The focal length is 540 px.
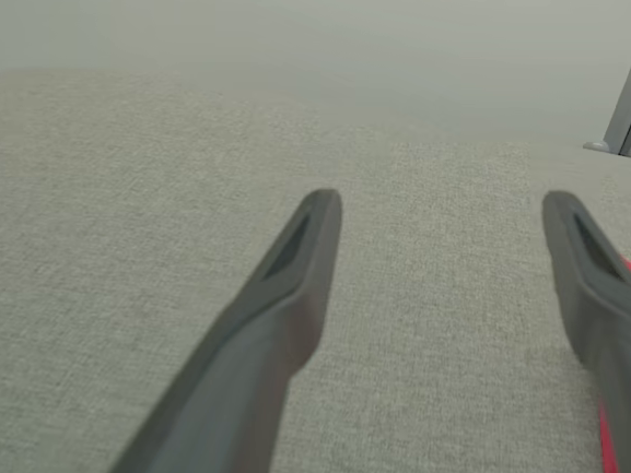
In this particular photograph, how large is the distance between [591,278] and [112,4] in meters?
0.85

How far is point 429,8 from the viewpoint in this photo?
64.6 cm

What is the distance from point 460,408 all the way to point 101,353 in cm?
14.7

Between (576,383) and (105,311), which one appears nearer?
(576,383)

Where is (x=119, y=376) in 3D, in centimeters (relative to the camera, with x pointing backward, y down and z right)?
(-24.0, 5.3, -7.3)

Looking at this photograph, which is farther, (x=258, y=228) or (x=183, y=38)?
(x=183, y=38)

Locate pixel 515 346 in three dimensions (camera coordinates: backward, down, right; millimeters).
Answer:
(-238, 52, 90)

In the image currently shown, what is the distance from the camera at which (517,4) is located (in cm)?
60.8

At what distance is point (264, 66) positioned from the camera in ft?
2.53

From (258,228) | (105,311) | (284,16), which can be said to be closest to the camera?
(105,311)

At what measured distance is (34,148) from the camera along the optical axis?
375mm

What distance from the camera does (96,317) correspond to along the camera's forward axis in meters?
0.26

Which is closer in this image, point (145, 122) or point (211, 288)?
point (211, 288)

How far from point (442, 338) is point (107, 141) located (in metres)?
0.26

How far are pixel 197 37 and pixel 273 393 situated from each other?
0.78 meters

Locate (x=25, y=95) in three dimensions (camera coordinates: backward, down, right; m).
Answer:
(-0.448, -0.107, -0.211)

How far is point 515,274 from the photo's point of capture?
0.27m

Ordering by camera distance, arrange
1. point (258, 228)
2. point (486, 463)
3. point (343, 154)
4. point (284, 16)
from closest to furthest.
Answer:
1. point (486, 463)
2. point (258, 228)
3. point (343, 154)
4. point (284, 16)

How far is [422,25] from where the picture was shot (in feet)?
2.18

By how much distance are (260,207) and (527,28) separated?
0.49m

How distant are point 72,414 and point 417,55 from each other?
0.60 m

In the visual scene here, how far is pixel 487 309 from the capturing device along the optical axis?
0.841 ft

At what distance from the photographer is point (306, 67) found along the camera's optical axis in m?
0.75
